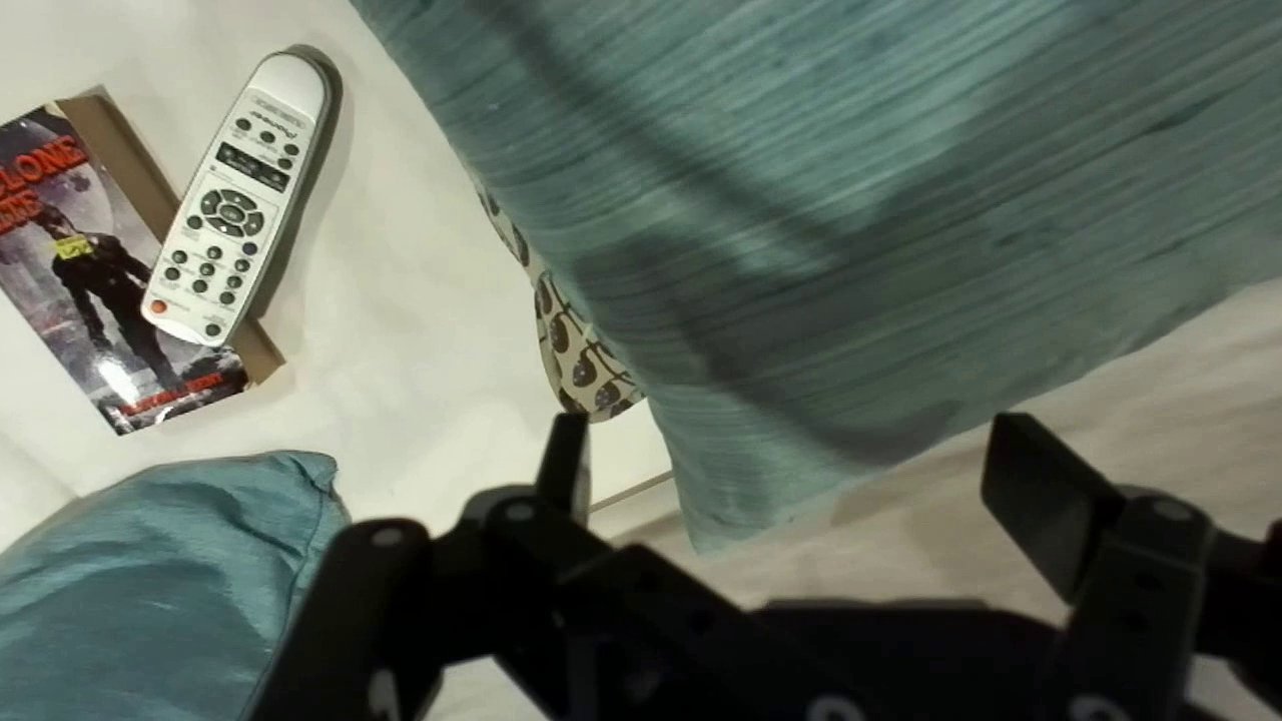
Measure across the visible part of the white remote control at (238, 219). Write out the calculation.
Physical span ≈ 16.7 cm
Edge pixels: (186, 341), (308, 57)
Apparent span = √((308 - 186)² + (341 - 57)²) = 309 px
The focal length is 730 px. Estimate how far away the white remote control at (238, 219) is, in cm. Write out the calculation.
Distance from the camera = focal length × physical span / apparent span = 730 × 16.7 / 309 = 39.5 cm
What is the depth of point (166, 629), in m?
0.431
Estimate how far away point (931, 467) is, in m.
0.365
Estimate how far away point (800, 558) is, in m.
0.358
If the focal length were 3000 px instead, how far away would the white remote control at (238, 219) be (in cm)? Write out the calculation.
Distance from the camera = focal length × physical span / apparent span = 3000 × 16.7 / 309 = 162.1 cm
